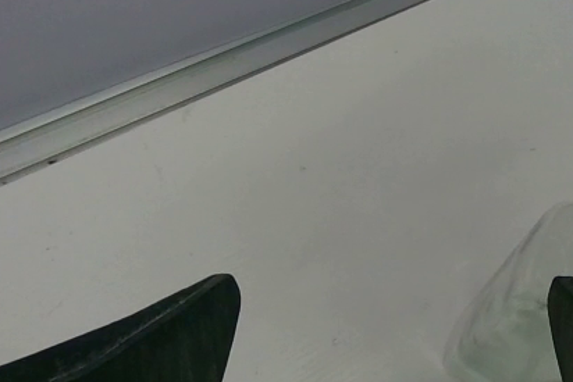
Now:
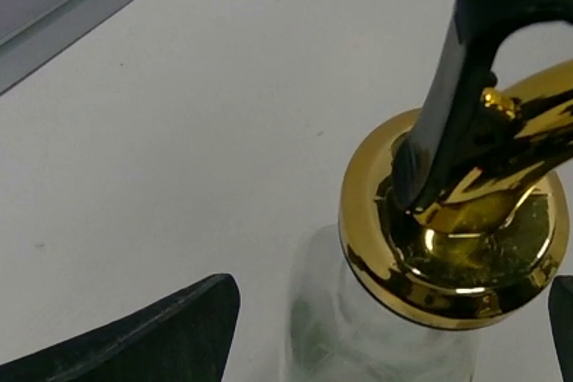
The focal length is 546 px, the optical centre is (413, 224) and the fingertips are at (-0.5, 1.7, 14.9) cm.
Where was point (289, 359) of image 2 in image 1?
[469, 319]
